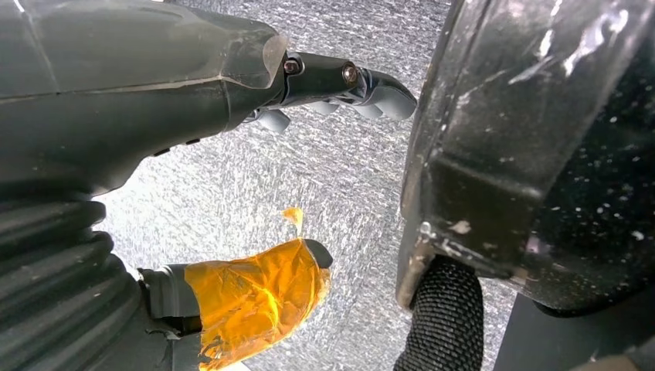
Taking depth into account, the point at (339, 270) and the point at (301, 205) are 12.1 cm apart.
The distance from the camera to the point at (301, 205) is 53.5 cm.
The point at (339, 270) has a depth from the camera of 53.7 cm.
